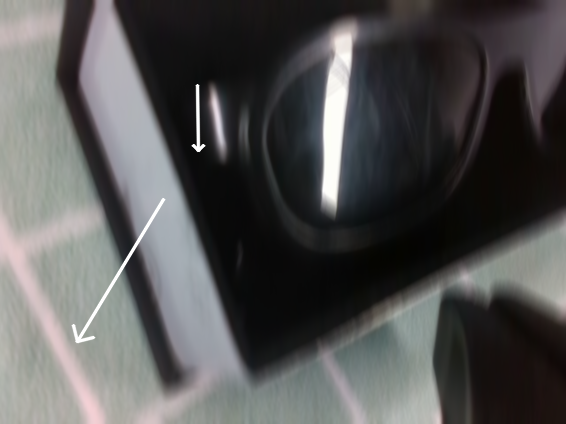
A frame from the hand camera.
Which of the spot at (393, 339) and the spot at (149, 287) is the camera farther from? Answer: the spot at (393, 339)
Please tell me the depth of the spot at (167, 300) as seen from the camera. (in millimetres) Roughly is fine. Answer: approx. 98 mm
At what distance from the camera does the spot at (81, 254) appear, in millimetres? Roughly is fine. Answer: approx. 107 mm
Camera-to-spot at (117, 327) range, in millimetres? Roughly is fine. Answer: approx. 106 mm
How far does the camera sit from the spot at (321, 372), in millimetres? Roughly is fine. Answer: approx. 120 mm
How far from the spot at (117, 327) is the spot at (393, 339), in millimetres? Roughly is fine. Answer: approx. 65 mm
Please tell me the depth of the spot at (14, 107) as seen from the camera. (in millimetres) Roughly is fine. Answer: approx. 108 mm
